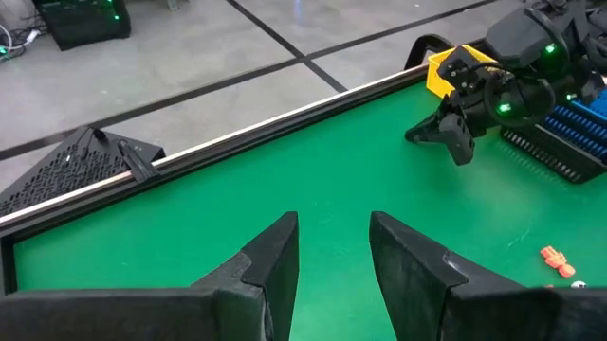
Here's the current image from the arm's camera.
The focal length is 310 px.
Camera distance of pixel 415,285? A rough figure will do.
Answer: 7 cm
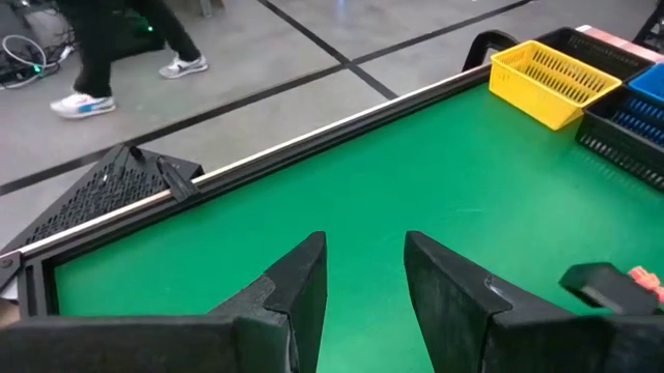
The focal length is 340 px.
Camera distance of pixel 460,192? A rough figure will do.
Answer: 43 cm
